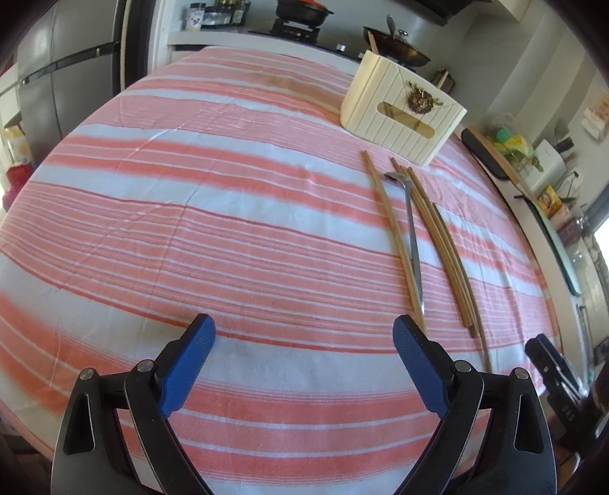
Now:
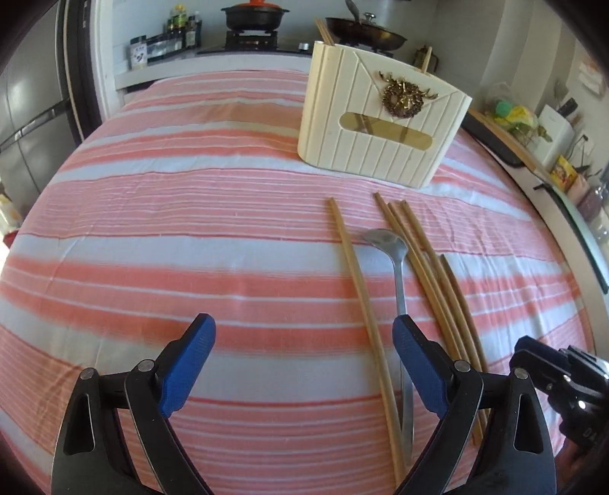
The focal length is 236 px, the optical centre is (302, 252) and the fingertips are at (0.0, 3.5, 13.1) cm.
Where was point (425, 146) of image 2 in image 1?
[429, 135]
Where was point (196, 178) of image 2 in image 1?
[272, 117]
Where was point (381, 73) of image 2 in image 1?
[410, 83]
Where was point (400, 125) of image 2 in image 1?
[415, 118]
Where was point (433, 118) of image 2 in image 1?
[437, 117]
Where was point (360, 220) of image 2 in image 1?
[382, 168]
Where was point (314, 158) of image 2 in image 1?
[353, 127]
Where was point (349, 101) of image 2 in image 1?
[386, 95]
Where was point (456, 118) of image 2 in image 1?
[453, 121]
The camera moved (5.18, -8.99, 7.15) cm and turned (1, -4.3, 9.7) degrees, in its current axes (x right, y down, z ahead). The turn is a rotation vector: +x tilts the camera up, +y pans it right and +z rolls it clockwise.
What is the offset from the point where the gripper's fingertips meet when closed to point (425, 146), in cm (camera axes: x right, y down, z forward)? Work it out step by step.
In image 1: (429, 135)
Lens distortion: too large to triangulate
Estimated depth ≈ 19.4 cm
Right of the camera ≈ 12.2 cm
Down from the camera ≈ -10.6 cm
From the fingertips = (right, down, depth) - fingertips = (12.2, -10.6, 19.4) - (0.0, 3.5, 13.1) = (12.2, -14.1, 6.3) cm
Between the fingers? no
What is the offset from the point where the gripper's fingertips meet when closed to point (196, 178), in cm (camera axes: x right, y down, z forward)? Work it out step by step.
In image 1: (272, 117)
Lens distortion: large, but it mostly cancels out here
Without the rotation = (272, 117) rotated by (-1, 4.3, -9.7) degrees = (269, 129)
Parallax in x = 269 - 196 = 73 px
Pixels from centre = 269 - 302 = -33 px
Depth = (focal length × move right - pixels from centre × move ahead) / parallax = (236 × 5.18 - (-33) × 7.15) / 73 = (1222.48 - (-235.95)) / 73 = 1458.43 / 73 = 20.0 cm
Right of the camera ≈ -10.0 cm
Down from the camera ≈ -7.0 cm
From the fingertips = (right, down, depth) - fingertips = (-10.0, -7.0, 20.0) - (0.0, 3.5, 13.1) = (-10.0, -10.5, 6.9) cm
Between the fingers? no
